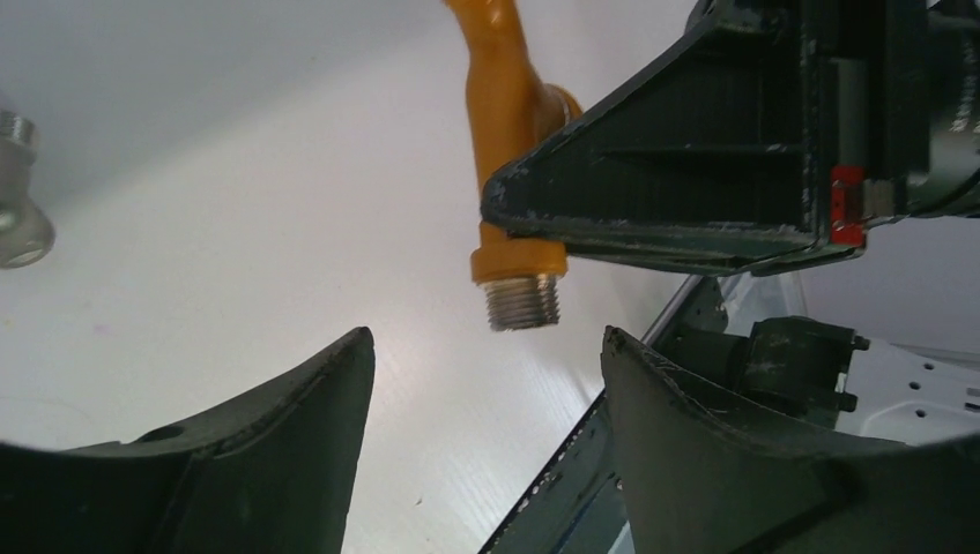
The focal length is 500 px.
(1) How far off are the gripper fingertips from the grey fitting at x=26, y=224 (inches)?
Solution: 6.5
(2) In order to align with the orange faucet, should the arm translate left or right?
Solution: right
(3) How far ahead of your fingertips is the orange faucet, counting only the way the gripper faces (inches)?
Solution: 1.8
